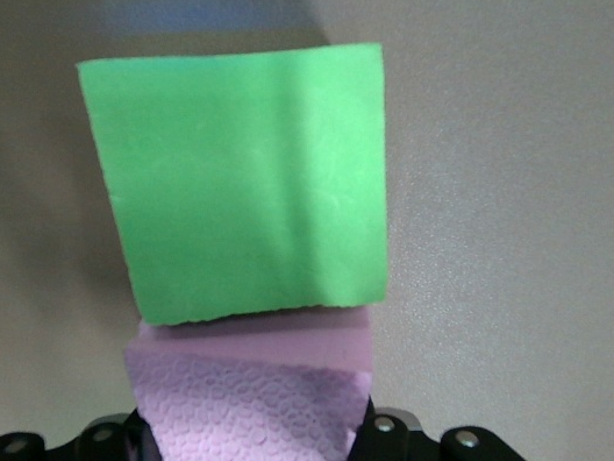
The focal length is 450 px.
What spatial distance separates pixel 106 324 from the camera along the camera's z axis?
180 millimetres

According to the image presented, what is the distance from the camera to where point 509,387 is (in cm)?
19.2

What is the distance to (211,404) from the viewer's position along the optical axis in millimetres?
118

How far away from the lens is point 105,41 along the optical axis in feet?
0.47

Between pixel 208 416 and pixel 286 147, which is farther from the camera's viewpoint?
pixel 208 416

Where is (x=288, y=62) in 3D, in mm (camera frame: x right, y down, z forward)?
(-4, -34, 89)

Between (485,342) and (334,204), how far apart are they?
0.12 metres

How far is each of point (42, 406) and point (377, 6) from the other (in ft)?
0.69

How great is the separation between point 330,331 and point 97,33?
0.12 m

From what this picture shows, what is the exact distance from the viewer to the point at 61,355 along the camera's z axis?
18.5 centimetres

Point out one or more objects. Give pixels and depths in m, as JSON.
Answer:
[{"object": "pink block", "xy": [250, 404], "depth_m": 0.117}, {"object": "green block", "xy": [238, 183], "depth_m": 0.095}]

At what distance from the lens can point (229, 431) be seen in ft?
0.39

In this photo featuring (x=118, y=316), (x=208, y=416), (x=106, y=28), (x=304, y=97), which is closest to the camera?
(x=304, y=97)

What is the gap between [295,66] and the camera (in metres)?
0.09

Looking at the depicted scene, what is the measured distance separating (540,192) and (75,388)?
20.3 cm

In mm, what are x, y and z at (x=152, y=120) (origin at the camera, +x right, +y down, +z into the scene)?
(-31, -22, 89)

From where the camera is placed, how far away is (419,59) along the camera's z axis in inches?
5.83

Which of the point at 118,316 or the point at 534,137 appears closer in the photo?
the point at 534,137
